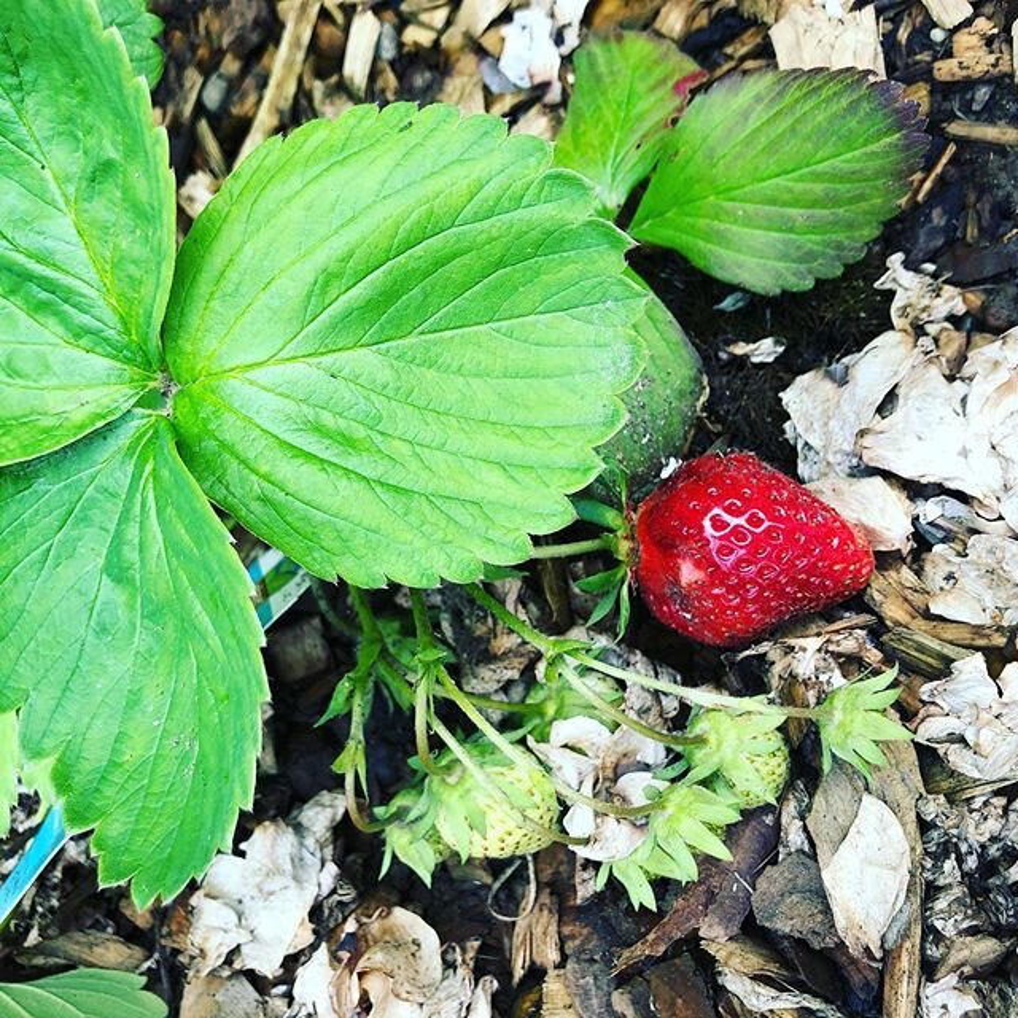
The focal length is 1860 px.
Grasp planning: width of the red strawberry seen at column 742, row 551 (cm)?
Roughly 2.9 centimeters.
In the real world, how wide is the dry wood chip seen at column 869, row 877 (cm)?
1.3 centimeters wide.
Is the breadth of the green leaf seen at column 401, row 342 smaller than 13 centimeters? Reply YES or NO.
YES
